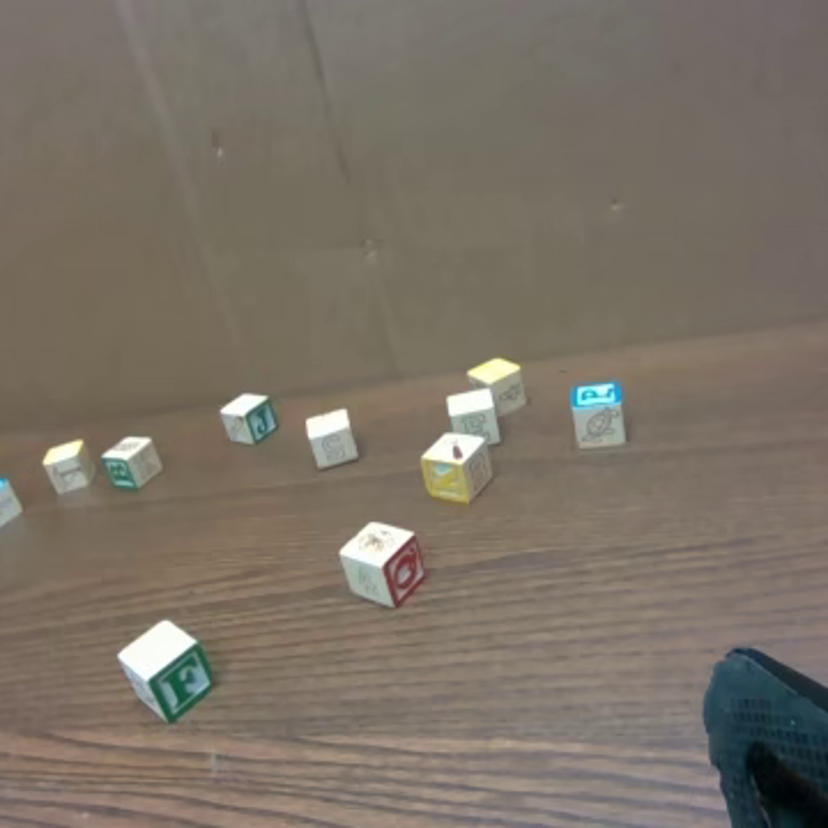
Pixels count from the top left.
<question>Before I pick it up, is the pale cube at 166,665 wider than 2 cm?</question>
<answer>Yes.</answer>
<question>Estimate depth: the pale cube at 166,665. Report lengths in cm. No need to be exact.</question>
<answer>35</answer>
